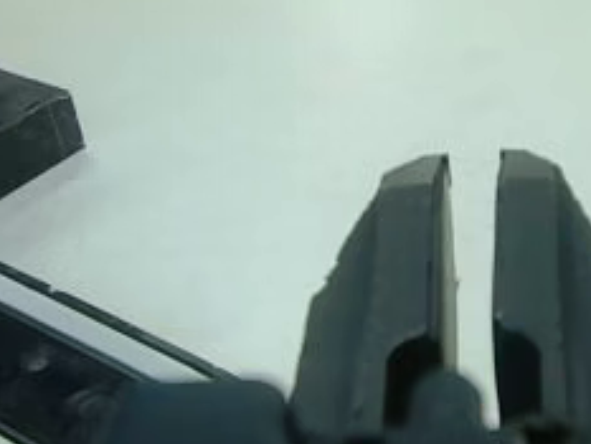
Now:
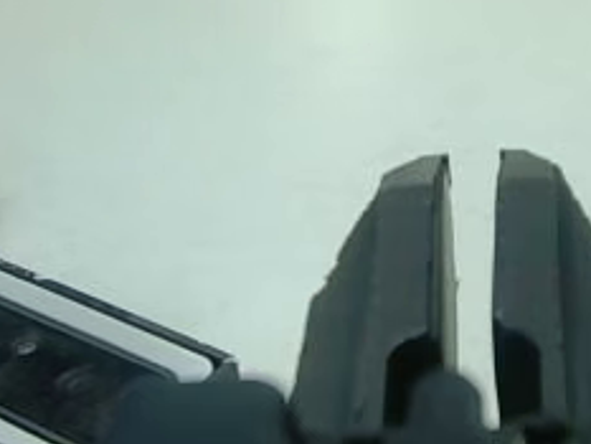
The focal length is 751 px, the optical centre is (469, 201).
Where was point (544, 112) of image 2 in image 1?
[563, 125]
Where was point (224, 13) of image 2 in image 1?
[241, 6]
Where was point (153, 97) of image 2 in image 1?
[168, 94]
